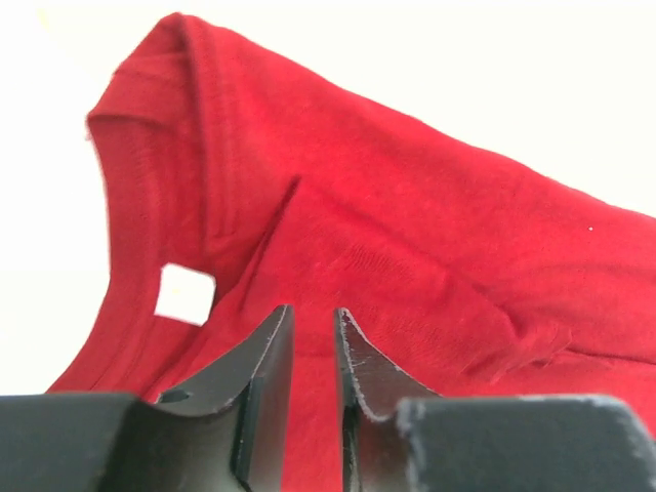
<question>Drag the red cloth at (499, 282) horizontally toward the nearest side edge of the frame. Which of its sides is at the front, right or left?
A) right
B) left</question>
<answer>A</answer>
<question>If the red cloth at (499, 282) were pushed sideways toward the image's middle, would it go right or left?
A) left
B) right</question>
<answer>A</answer>
